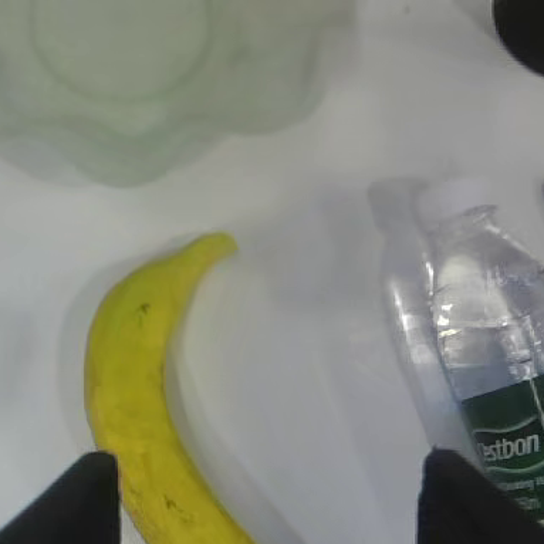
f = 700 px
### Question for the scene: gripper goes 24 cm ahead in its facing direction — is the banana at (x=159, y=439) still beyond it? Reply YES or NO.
NO

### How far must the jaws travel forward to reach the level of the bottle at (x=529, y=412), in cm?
roughly 14.6 cm

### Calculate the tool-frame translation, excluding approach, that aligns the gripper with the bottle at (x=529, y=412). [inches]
4.1 in right, 2.4 in down

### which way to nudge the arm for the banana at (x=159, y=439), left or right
left

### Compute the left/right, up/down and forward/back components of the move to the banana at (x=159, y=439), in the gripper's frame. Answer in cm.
4.2 cm left, 7.1 cm down, 14.0 cm forward

